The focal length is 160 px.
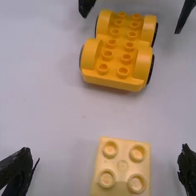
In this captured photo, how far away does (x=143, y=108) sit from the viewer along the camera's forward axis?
13.3 centimetres

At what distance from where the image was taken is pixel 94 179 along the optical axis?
0.279 feet

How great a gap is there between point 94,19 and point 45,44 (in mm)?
73

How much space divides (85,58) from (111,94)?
0.126 feet

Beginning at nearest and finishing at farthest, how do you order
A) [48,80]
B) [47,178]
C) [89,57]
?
[47,178]
[89,57]
[48,80]

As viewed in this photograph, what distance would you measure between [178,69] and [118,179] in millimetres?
124

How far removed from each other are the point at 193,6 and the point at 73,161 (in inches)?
6.19

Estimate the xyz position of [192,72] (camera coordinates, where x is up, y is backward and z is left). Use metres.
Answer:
(0.025, -0.153, -0.093)

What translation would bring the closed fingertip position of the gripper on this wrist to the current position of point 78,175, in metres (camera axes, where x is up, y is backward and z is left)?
(-0.016, -0.012, 0.017)

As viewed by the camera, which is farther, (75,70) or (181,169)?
(75,70)

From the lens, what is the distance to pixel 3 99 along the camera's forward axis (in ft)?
0.465

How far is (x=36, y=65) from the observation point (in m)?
0.163

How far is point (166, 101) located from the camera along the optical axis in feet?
0.446

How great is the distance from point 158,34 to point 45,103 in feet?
0.488

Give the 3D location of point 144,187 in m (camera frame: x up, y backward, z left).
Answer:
(-0.046, -0.081, -0.024)

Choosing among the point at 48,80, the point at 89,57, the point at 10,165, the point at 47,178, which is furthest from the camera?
the point at 48,80

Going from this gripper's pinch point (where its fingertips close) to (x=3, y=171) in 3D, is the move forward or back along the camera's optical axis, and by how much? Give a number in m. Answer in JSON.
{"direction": "back", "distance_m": 0.026}

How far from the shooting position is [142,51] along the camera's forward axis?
12.2 cm

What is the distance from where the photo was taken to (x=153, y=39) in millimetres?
150

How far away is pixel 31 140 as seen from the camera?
0.121 metres

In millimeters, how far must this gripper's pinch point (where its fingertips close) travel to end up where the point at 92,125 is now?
35

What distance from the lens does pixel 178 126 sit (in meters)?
0.123

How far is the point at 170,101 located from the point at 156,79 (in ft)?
0.084

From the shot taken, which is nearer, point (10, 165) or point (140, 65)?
point (10, 165)

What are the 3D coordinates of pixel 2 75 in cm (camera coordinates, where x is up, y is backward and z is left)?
(2.2, -15.7, 9.2)

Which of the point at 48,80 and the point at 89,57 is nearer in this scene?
the point at 89,57

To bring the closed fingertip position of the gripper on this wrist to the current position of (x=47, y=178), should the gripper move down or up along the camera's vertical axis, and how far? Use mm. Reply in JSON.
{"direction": "down", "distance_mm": 18}
